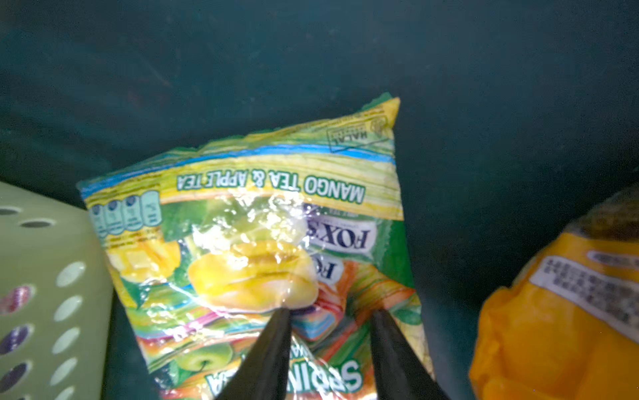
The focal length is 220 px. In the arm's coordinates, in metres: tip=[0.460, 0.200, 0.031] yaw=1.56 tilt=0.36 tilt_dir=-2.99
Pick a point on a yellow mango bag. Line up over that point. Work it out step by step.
Yellow mango bag: pixel (557, 347)
Spot straight below the gripper: (328, 323)
Gap right in the picture ≈ 0.067 m
Gap up in the picture ≈ 0.015 m (measured parallel to the ground, though from here the point appears below the landing spot)
Picture right, in the arm's axes = (cos(yaw), sin(yaw)) = (cos(1.56), sin(1.56)) = (0.011, 1.000)
Picture up, in the arm's axes = (-sin(yaw), cos(yaw)) = (-1.000, 0.011)
Move = gap right × picture right + gap up × picture up = 0.067 × (0.011, 1.000) + 0.015 × (-1.000, 0.011) = (-0.014, 0.067) m
Goal = tip + move = (0.460, 0.200) + (-0.014, 0.067) = (0.446, 0.267) m
Distance to move = √((-0.014)² + 0.067²) = 0.068 m
Lined up to begin with (within 0.02 m)? 0.068 ≥ 0.02, so no
